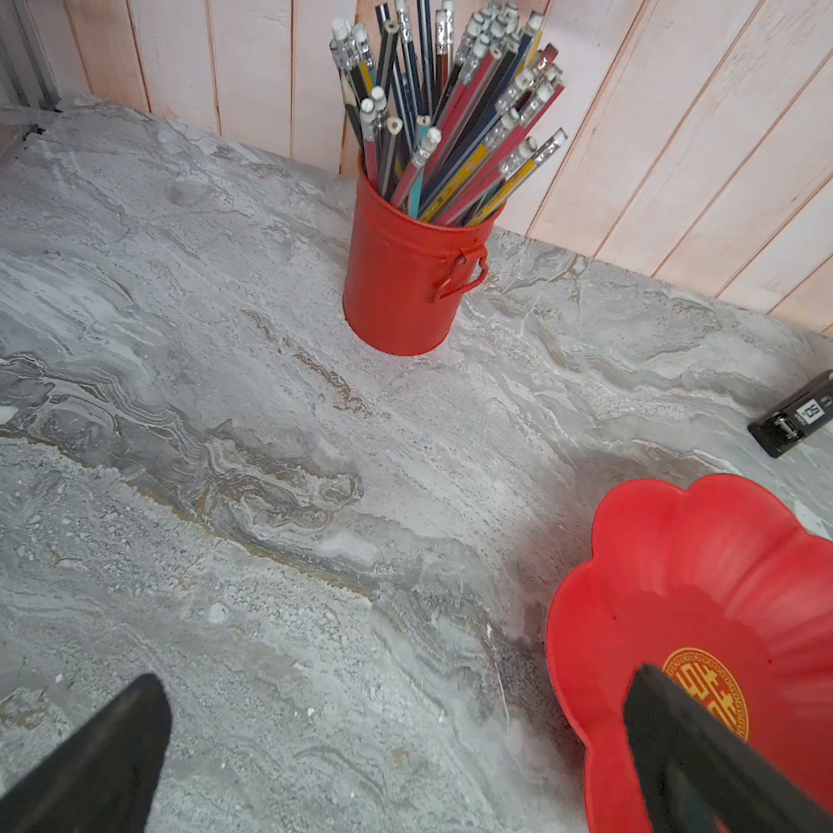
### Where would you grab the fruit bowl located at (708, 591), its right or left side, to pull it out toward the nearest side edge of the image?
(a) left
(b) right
b

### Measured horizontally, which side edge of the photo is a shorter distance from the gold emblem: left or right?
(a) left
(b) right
b

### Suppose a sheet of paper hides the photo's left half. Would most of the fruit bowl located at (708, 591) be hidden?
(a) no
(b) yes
a

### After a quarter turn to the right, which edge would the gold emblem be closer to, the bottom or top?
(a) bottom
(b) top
a

